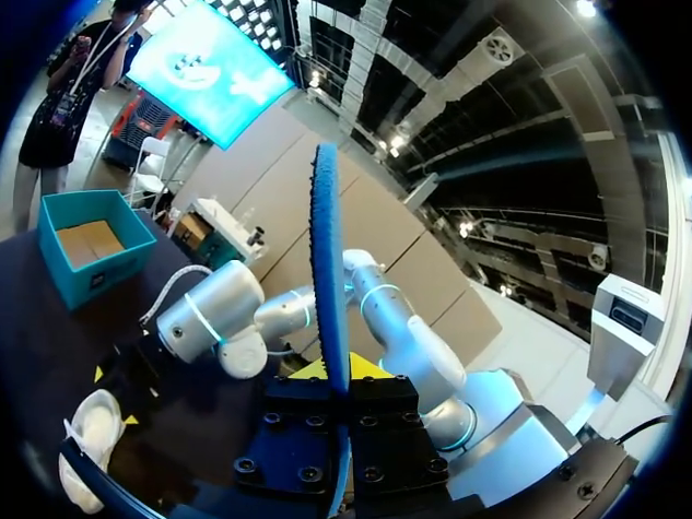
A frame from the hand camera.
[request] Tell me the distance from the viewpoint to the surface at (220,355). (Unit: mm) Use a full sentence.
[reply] The distance from the camera to the surface at (220,355) is 321 mm.
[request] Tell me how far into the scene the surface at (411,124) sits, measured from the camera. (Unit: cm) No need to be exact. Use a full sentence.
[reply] The range from the camera to the surface at (411,124) is 509 cm.
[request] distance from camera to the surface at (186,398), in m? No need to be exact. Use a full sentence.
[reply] From the viewpoint of this photo, the surface at (186,398) is 0.41 m away.
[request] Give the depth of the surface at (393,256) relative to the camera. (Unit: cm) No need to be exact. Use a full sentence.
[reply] The surface at (393,256) sits 210 cm from the camera.
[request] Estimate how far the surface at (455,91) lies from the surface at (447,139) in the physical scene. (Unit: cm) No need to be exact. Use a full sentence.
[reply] A string stretched from the surface at (447,139) to the surface at (455,91) would measure 227 cm.
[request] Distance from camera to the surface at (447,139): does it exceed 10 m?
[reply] no
